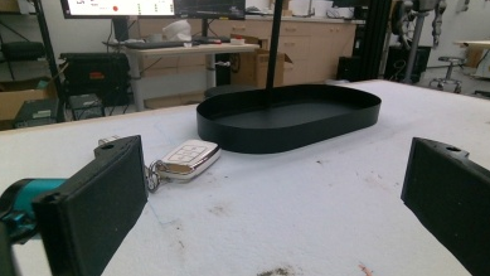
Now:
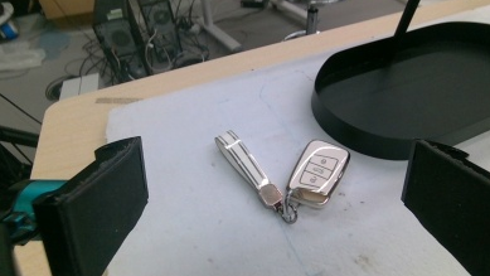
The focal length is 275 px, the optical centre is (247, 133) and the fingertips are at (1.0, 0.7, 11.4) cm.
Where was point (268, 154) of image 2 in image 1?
[150, 155]
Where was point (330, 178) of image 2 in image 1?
[197, 157]
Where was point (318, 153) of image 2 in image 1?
[190, 144]
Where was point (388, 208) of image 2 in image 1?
[249, 179]
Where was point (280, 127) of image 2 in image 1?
[166, 141]
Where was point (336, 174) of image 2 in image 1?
[203, 155]
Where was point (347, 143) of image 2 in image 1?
[220, 144]
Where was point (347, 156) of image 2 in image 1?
[216, 147]
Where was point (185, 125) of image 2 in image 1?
[74, 142]
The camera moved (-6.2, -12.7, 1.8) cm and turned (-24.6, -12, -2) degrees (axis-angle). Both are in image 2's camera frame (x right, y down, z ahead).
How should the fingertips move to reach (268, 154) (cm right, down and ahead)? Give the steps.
Same point in image 1: (150, 155)
Lens distortion: small
Corrected for the turn = (150, 155) rotated by (24.6, 12, 2) degrees = (209, 32)
Parallax in y = 32 - 154 = -122 px
Pixels from centre = 32 - 133 = -101 px
Depth = (focal length * move down - pixels from centre * move ahead) / parallax = (275 * (-12.7) - (-101) * 1.8) / (-122) = (-3492.5 - (-181.8)) / (-122) = -3310.7 / (-122) = 27.1 cm
Right of the camera = (x - centre x) * depth / focal length = (268 - 247) * 27.1 / 275 = 2.1 cm
Down from the camera = (y - centre y) * depth / focal length = (154 - 133) * 27.1 / 275 = 2.1 cm
Offset = (right, down, depth) - fingertips = (2.1, 2.1, 27.1) - (1.0, 0.7, 11.4) = (1.1, 1.4, 15.7) cm
Is that point where the fingertips would close? no
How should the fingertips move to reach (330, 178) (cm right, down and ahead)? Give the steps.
Same point in image 1: (197, 157)
Lens distortion: small
Corrected for the turn = (197, 157) rotated by (24.6, 12, 2) degrees = (256, 34)
Parallax in y = 34 - 178 = -144 px
Pixels from centre = 34 - 133 = -99 px
Depth = (focal length * move down - pixels from centre * move ahead) / parallax = (275 * (-12.7) - (-99) * 1.8) / (-144) = (-3492.5 - (-178.2)) / (-144) = -3314.3 / (-144) = 23.0 cm
Right of the camera = (x - centre x) * depth / focal length = (330 - 247) * 23.0 / 275 = 6.9 cm
Down from the camera = (y - centre y) * depth / focal length = (178 - 133) * 23.0 / 275 = 3.8 cm
Offset = (right, down, depth) - fingertips = (6.9, 3.8, 23.0) - (1.0, 0.7, 11.4) = (5.9, 3.1, 11.6) cm
Is that point where the fingertips would close? no
